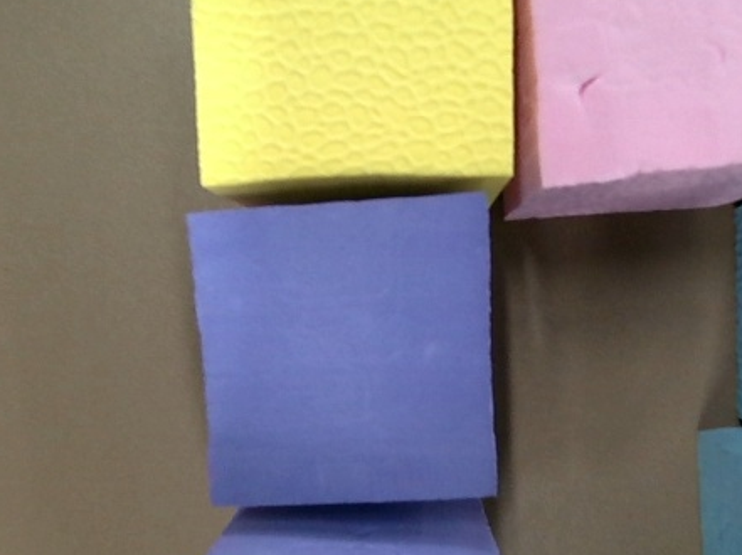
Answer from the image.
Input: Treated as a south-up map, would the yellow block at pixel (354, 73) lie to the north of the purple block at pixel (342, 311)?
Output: no
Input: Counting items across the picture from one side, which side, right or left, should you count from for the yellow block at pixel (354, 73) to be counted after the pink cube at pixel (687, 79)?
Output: right
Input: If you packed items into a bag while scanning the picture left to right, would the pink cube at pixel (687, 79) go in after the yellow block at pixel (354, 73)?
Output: yes
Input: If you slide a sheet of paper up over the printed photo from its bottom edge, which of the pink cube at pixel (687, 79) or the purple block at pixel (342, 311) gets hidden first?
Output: the purple block
